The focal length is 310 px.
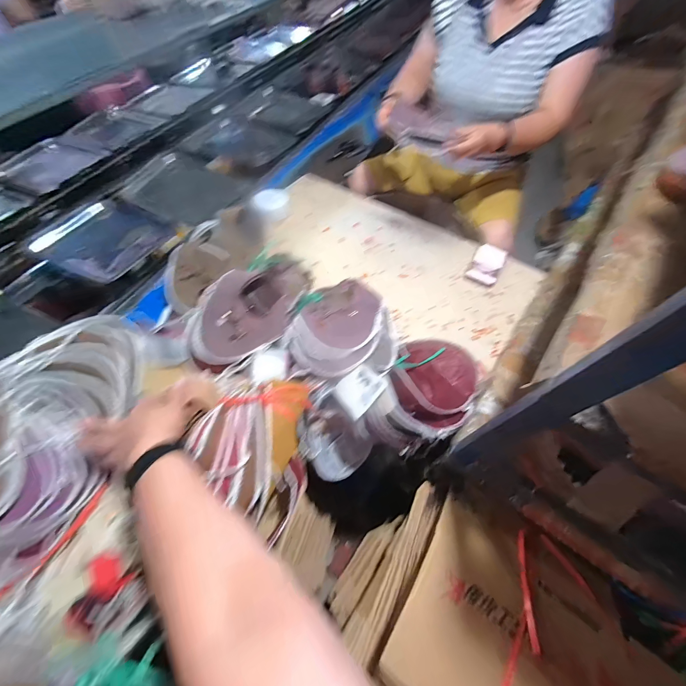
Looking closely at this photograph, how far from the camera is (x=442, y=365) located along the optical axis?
0.67m

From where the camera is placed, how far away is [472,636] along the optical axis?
0.38 meters

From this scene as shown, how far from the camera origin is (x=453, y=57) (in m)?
0.95

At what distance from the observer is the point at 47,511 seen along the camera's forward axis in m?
0.45

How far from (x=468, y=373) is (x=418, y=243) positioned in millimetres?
438

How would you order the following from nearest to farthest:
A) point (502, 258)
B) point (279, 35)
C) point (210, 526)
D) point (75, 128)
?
point (210, 526) < point (502, 258) < point (75, 128) < point (279, 35)

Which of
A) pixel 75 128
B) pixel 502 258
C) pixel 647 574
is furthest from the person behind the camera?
pixel 75 128

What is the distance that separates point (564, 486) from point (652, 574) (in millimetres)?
136

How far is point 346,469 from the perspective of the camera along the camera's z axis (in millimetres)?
658

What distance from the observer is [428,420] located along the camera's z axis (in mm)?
594

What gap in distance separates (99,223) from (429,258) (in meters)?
1.03

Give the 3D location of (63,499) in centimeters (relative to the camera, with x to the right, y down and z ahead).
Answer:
(-41.7, 23.4, 46.2)

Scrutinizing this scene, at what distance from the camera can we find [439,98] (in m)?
1.04

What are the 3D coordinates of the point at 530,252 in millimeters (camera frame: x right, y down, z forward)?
(1251, -605, 2066)

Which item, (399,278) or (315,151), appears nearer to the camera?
(399,278)

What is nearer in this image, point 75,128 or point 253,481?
point 253,481

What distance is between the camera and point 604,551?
453mm

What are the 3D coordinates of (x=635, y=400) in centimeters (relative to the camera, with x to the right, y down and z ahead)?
(27.0, 5.3, 28.6)

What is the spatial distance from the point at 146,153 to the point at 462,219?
1215 mm

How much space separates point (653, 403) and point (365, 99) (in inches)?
64.80

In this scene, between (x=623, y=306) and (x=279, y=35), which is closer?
(x=623, y=306)

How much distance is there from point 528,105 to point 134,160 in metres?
1.35

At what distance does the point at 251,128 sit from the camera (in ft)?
4.53
